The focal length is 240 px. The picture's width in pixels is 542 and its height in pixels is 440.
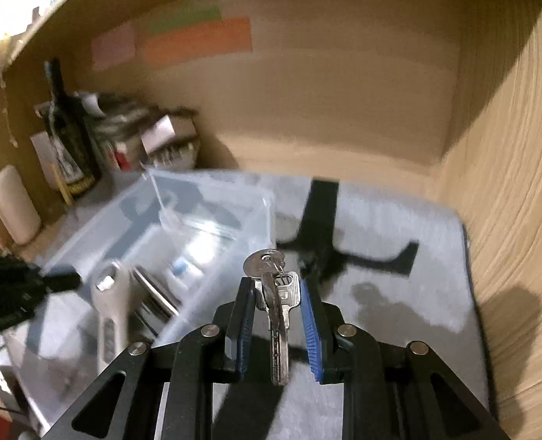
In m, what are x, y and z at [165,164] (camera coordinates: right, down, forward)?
(-0.172, -0.091, 0.355)

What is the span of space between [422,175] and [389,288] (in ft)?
0.79

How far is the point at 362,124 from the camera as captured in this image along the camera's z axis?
33.2 cm

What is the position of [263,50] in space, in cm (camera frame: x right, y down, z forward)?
(-1.3, -25.9, 29.7)

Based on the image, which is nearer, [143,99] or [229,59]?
[229,59]

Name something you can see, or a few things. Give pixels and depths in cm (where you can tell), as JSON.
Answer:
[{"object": "clear plastic bin", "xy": [189, 226]}, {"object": "grey mat", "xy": [398, 288], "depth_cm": 20.9}]

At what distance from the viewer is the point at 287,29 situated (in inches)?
10.57

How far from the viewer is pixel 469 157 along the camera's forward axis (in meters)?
0.22

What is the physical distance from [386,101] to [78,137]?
0.49 metres

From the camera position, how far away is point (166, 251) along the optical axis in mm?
260

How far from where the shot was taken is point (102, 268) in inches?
7.61

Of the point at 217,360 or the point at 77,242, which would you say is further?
the point at 77,242

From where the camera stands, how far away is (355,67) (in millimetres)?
279

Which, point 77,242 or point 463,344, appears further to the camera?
point 77,242

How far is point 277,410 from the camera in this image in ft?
0.43

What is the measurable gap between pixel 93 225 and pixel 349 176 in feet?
1.25

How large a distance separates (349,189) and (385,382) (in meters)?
0.30

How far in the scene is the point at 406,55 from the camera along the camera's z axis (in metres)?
0.24
